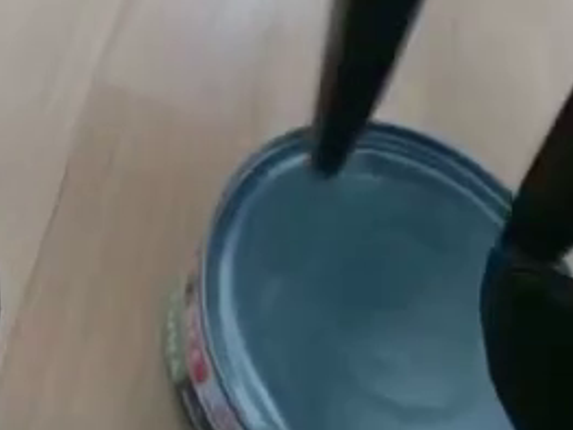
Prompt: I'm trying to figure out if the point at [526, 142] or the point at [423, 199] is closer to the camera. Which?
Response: the point at [423, 199]

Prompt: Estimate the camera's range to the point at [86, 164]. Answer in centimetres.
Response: 17.4 cm

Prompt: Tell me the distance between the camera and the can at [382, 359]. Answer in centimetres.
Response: 13.6 cm

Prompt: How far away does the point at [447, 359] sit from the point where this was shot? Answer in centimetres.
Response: 14.0 cm

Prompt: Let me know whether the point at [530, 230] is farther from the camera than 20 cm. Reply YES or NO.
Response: NO

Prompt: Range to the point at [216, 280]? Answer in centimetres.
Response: 12.7 cm

